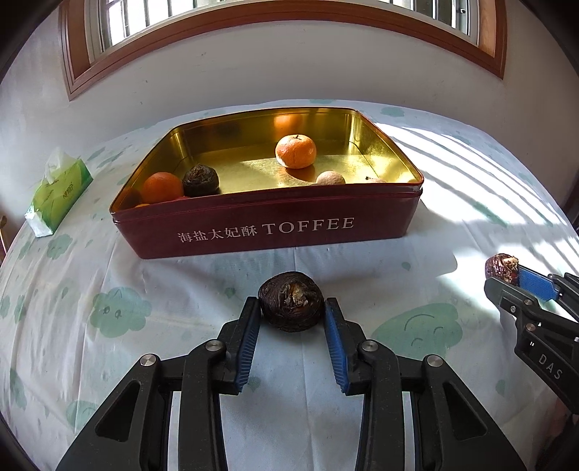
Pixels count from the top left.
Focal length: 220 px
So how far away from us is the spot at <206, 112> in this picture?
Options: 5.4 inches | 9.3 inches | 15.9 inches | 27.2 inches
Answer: 15.9 inches
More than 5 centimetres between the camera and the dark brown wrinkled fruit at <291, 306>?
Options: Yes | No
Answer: Yes
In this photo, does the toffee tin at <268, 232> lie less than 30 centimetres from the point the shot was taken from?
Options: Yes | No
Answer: Yes
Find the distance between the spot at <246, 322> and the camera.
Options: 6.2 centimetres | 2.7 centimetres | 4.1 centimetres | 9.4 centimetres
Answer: 9.4 centimetres
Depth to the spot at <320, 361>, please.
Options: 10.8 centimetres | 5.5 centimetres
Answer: 10.8 centimetres
